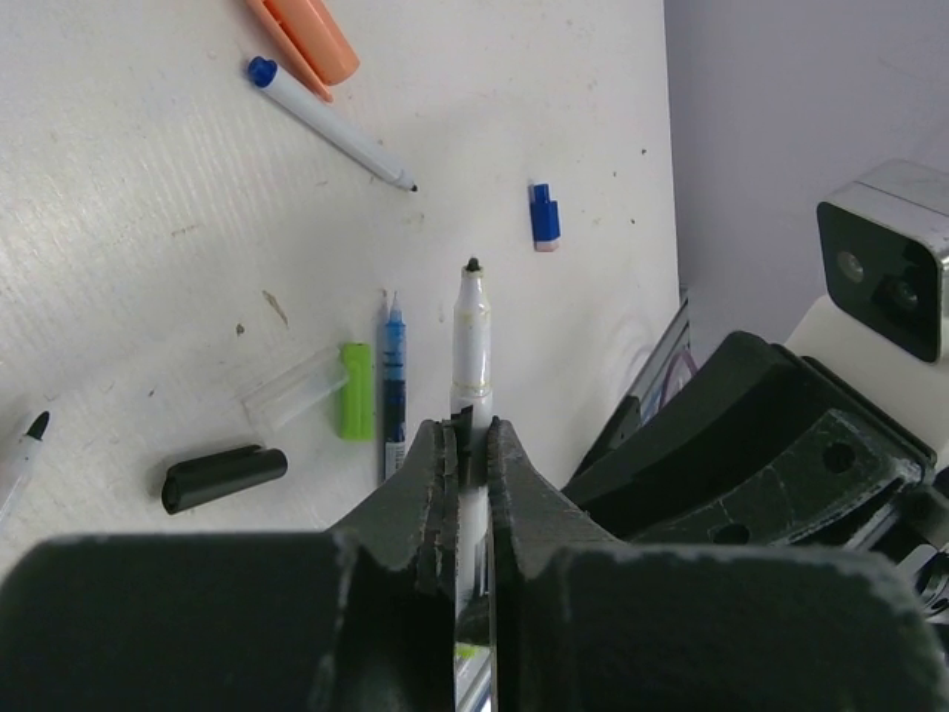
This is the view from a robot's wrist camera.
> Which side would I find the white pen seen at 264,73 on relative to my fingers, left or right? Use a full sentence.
The side of the gripper that the white pen seen at 264,73 is on is the left.
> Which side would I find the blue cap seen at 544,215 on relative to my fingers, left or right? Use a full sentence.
The side of the gripper that the blue cap seen at 544,215 is on is the right.
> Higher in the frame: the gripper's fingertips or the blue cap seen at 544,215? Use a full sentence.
In the frame, the blue cap seen at 544,215 appears higher than the gripper's fingertips.
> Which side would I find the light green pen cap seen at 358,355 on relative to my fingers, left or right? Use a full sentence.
The side of the gripper that the light green pen cap seen at 358,355 is on is the left.
